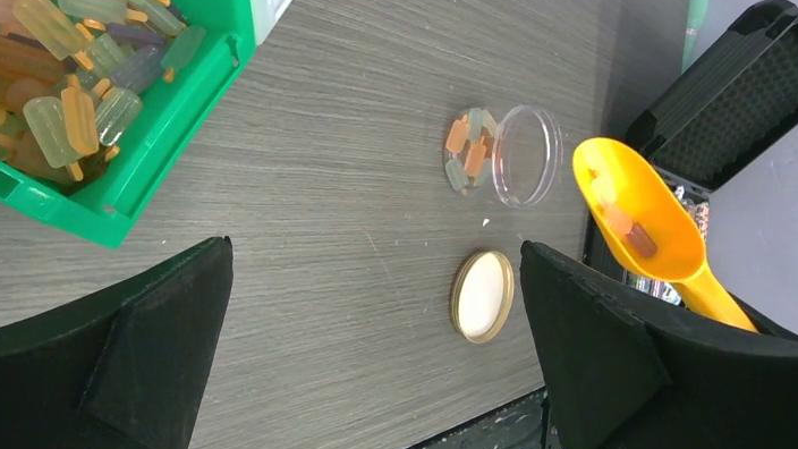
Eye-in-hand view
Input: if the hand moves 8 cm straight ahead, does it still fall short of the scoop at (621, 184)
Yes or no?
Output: yes
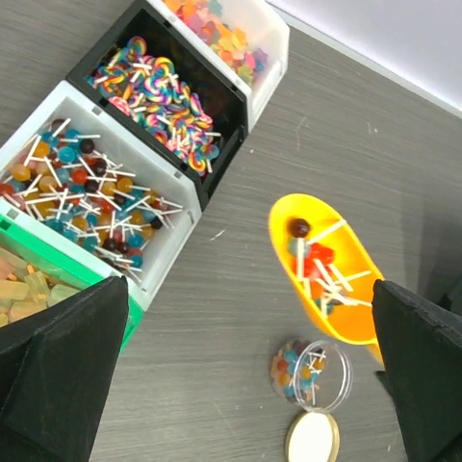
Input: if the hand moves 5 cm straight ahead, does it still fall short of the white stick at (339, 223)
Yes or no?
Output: yes
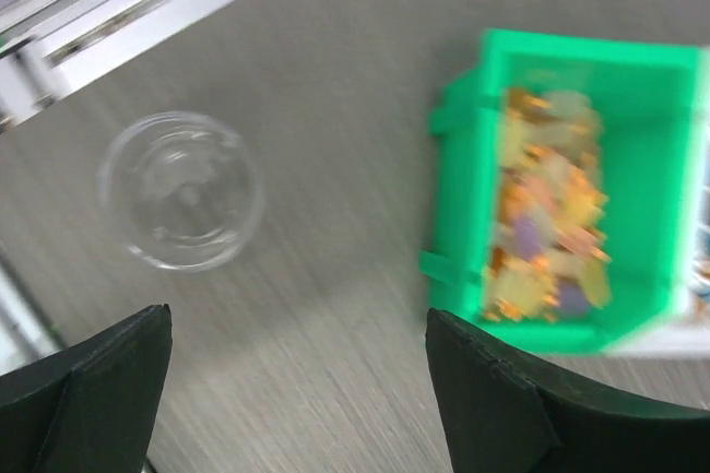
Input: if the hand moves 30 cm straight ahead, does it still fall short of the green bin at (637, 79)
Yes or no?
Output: no
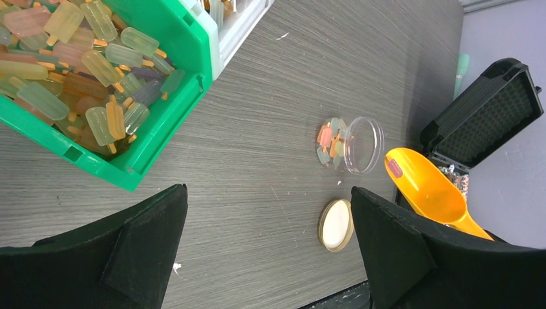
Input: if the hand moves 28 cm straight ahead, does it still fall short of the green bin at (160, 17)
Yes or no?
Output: no
